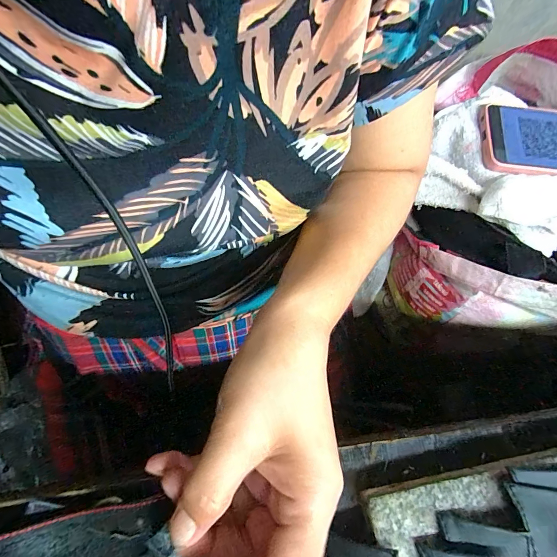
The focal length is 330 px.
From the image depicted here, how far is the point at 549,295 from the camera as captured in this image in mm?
304

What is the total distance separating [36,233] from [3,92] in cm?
7.2

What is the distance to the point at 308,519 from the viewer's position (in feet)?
0.41

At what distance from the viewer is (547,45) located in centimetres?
41.8

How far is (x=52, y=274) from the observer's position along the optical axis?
0.26 meters

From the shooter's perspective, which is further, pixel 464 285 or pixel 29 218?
pixel 464 285

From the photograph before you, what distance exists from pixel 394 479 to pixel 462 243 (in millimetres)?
247

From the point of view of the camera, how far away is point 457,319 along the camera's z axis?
1.229ft

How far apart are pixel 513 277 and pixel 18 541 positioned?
39.8cm

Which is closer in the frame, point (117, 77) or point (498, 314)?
point (117, 77)

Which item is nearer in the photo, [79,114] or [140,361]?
[79,114]

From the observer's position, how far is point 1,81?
0.16 meters

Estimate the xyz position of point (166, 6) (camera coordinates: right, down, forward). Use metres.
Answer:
(-0.046, -0.111, 0.144)

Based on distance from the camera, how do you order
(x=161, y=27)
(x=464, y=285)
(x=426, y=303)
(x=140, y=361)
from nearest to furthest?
(x=161, y=27), (x=140, y=361), (x=464, y=285), (x=426, y=303)

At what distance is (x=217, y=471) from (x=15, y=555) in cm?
12.0

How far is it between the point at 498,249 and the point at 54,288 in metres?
0.39

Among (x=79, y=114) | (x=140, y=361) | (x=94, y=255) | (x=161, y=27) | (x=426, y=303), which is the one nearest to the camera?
(x=161, y=27)

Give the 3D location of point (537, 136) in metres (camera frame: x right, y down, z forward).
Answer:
(0.267, -0.144, 0.345)

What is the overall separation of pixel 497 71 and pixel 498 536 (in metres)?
0.54

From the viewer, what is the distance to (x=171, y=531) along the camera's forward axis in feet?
0.46

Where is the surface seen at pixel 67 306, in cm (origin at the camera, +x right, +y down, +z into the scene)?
(-16.7, 2.4, 26.5)

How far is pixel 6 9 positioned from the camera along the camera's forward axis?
0.467 feet

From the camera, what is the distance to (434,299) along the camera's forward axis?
0.38m
